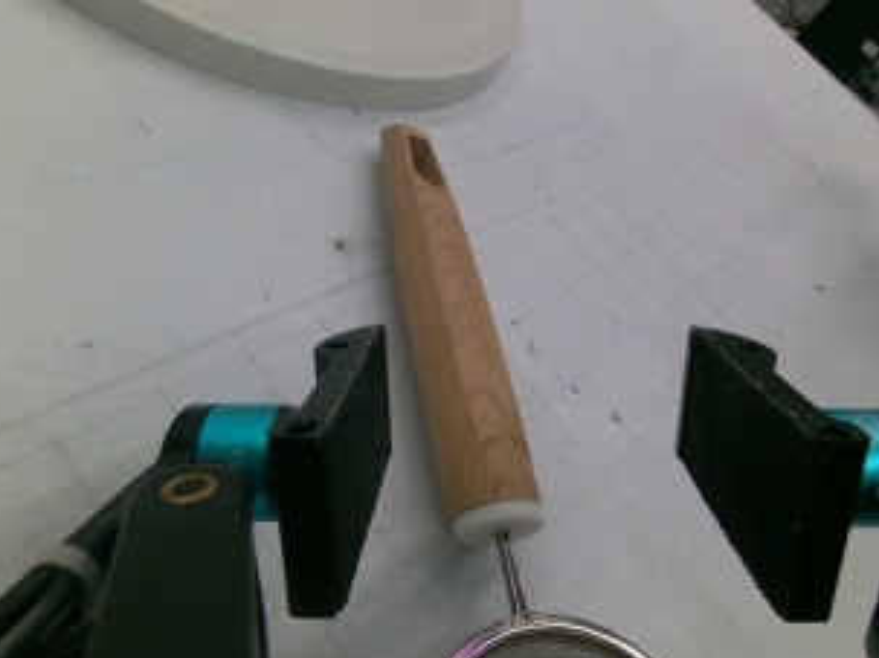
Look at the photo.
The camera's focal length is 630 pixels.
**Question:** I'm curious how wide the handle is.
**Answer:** 20 mm

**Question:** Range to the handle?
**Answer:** 149 mm

